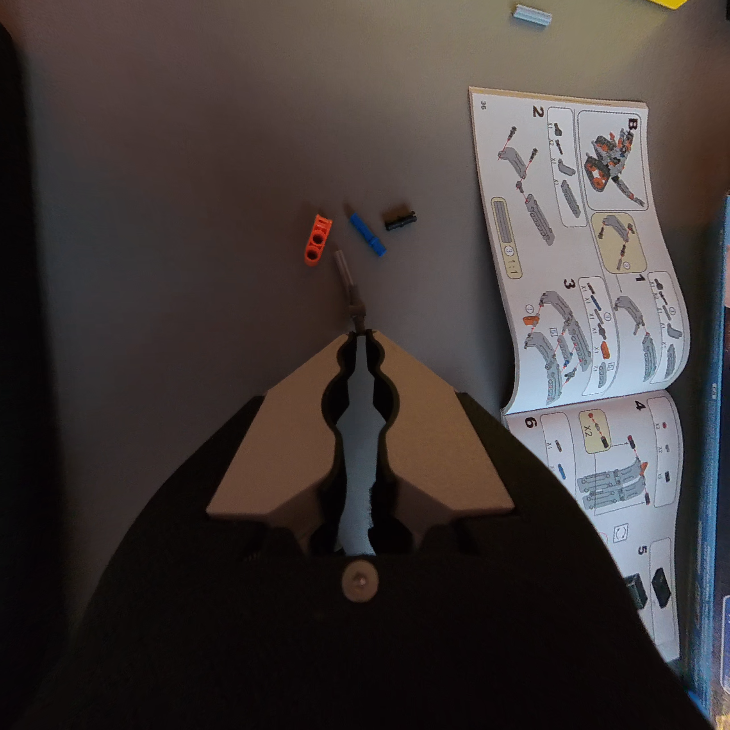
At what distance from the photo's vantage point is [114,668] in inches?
1.65

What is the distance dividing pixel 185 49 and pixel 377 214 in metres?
0.107

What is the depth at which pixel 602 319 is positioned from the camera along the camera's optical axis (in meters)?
0.175

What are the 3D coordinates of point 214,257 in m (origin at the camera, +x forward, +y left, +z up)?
(0.142, 0.068, 0.049)

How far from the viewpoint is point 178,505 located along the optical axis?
66mm

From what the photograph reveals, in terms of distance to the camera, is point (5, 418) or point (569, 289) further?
point (569, 289)

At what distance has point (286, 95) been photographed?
5.82 inches

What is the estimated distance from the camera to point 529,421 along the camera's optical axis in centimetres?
17.8

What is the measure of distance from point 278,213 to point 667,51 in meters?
0.278

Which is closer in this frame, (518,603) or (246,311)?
(518,603)

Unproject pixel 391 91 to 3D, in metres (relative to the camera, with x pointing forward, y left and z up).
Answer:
(0.160, -0.014, 0.140)

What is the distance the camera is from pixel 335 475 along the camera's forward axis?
0.236 ft

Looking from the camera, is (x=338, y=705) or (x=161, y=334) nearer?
(x=338, y=705)

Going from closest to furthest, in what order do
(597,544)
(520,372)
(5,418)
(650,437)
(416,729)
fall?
1. (416,729)
2. (597,544)
3. (5,418)
4. (520,372)
5. (650,437)

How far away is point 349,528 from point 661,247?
0.251 m

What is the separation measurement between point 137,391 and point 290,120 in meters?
0.142

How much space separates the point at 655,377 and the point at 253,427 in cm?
23.6

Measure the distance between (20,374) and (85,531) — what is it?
6.8 cm

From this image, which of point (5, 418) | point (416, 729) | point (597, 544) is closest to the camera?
point (416, 729)

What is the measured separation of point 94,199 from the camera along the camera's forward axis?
130 millimetres

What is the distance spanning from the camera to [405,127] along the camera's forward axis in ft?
0.533

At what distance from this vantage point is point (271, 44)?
146mm

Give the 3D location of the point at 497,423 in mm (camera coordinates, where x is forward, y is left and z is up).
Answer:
(86, -36, -16)
